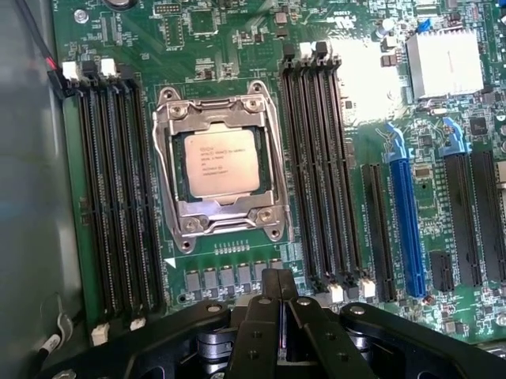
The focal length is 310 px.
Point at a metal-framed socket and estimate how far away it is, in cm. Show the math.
Pixel: (170, 159)
Endpoints: (211, 99), (228, 232)
Size in the image = √((228 − 211)² + (232 − 99)²) = 134 px
Real size ≈ 8.2 cm
Distance from the camera = focal length × real size ÷ size in the image = 310 × 8.2 ÷ 134 = 19.0 cm
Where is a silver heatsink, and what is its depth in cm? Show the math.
Pixel: (442, 63)
Endpoints: (410, 68), (480, 59)
Size in the image = √((480 − 410)² + (68 − 59)²) = 71 px
Real size ≈ 4.7 cm
Distance from the camera = focal length × real size ÷ size in the image = 310 × 4.7 ÷ 71 = 20.5 cm
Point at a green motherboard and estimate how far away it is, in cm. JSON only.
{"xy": [229, 46], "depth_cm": 19.9}
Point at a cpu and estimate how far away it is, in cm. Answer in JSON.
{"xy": [221, 162], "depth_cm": 18.8}
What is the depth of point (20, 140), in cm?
14.6
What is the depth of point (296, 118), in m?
0.199
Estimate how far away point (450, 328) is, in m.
0.210
